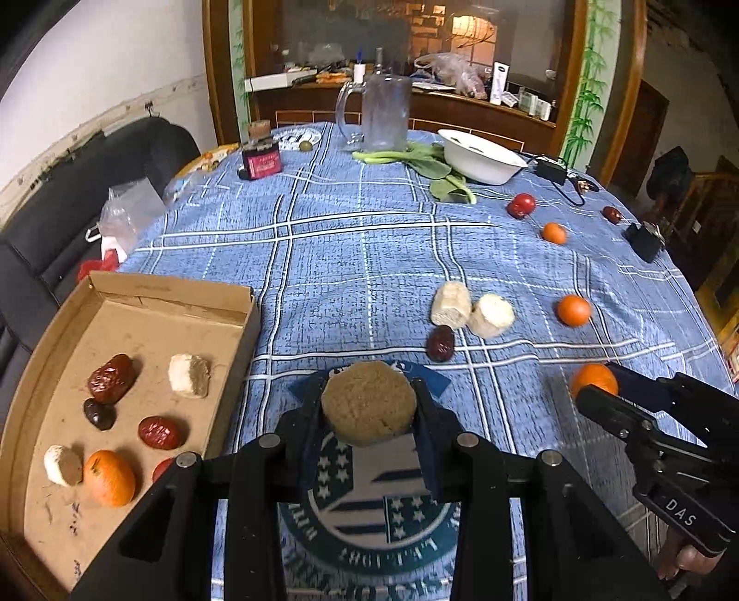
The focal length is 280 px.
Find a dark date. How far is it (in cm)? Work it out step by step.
Position in the image: (440, 343)
Endpoints: (440, 325), (440, 362)
Size in the image = 362 - 325 = 37 px
Physical size ≈ 2.6 cm
Depth = focal length × physical size / size in the image = 280 × 2.6 / 37 = 19.7 cm
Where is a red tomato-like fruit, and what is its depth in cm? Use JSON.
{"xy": [522, 205], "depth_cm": 33.3}
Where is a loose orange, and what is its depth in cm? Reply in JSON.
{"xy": [573, 310], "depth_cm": 20.5}
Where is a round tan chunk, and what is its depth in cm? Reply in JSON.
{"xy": [368, 402], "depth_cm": 9.4}
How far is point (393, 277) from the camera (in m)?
0.233
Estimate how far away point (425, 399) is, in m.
0.100
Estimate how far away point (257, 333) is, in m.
0.193
